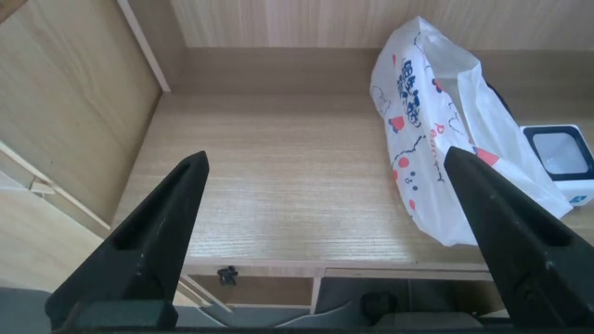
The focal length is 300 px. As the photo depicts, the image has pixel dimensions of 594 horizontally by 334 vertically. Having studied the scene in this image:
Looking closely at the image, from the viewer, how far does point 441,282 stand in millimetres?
1033

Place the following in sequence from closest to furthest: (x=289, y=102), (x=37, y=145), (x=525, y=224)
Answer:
(x=525, y=224) → (x=37, y=145) → (x=289, y=102)

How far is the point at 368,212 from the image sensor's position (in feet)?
1.427

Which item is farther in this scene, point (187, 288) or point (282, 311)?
point (282, 311)

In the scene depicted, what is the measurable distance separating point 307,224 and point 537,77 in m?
0.549

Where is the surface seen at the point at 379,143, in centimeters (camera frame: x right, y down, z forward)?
(13.9, -4.6, 50.4)

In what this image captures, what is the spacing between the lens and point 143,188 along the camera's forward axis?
459mm

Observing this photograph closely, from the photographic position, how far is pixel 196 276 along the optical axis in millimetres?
651

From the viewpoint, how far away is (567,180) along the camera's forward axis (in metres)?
0.403

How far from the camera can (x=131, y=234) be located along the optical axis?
0.085 metres

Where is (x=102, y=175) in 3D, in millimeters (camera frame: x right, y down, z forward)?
(-273, 6, 442)

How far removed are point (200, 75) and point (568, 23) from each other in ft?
2.355

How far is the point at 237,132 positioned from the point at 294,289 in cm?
59.2

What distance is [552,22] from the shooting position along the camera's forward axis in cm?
59.0

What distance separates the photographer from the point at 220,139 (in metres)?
0.510

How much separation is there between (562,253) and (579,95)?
2.279 ft

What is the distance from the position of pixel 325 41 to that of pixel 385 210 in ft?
1.247

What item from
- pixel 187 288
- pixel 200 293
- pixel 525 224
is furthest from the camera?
pixel 200 293

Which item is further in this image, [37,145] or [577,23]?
[577,23]

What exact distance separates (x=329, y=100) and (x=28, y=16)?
0.413 m

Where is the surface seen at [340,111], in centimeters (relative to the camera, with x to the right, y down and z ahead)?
(8.1, -10.5, 54.3)

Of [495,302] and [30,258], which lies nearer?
[30,258]

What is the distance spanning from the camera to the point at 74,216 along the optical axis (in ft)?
1.333
